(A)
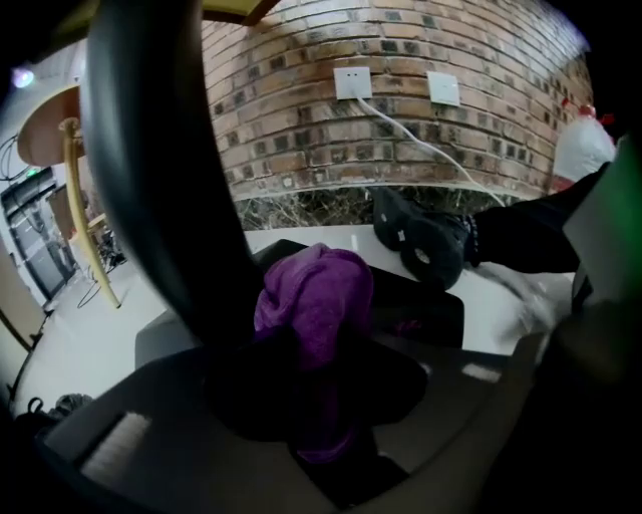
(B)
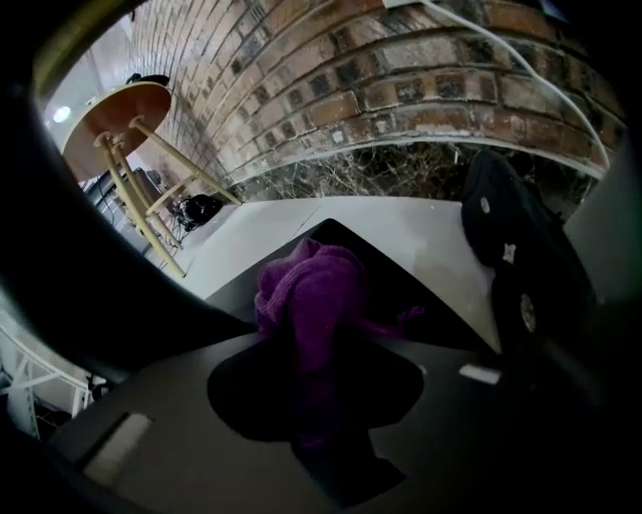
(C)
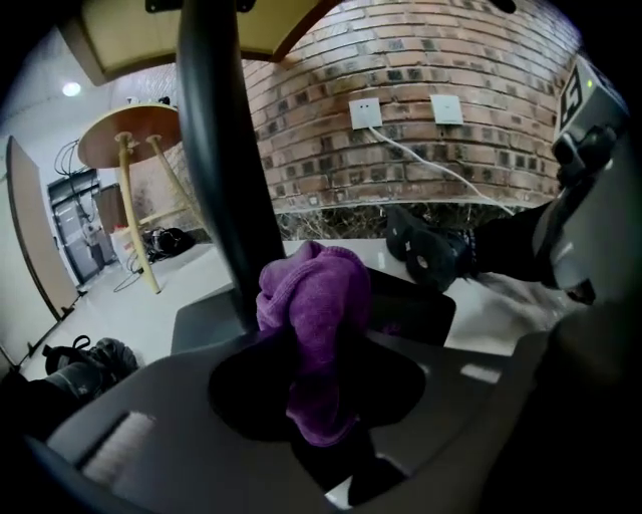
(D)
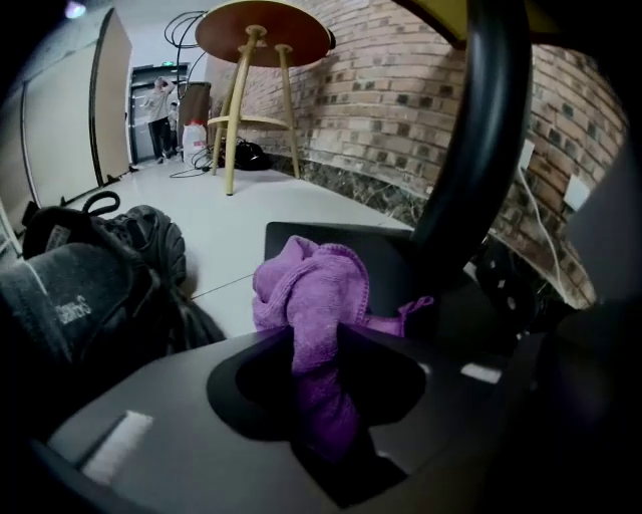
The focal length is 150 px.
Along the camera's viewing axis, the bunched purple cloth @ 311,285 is 9.6 centimeters out.
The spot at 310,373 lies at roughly 8.0 centimeters from the camera.
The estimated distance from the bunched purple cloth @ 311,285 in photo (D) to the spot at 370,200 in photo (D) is 61.5 centimeters.
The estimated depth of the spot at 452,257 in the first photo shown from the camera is 16.5 centimeters.
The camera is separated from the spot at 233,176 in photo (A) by 46.7 centimeters.
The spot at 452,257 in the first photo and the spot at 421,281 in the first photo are 7.4 centimeters apart.
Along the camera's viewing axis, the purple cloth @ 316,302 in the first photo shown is 9.4 centimeters out.
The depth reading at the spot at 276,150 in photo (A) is 39.7 centimeters.
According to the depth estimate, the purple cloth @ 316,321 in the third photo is 8.4 centimeters from the camera.
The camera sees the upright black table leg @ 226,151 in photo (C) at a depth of 10.8 centimeters.
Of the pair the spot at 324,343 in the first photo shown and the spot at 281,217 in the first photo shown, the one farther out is the spot at 281,217 in the first photo shown.
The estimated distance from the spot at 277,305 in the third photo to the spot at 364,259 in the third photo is 34.7 centimeters.
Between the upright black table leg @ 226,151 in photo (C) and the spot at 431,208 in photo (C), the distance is 52.1 centimeters.
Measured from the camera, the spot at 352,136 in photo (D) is 56.6 centimeters away.
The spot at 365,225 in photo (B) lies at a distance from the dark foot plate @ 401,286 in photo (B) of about 16.5 centimeters.
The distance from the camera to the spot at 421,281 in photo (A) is 22.5 centimeters.
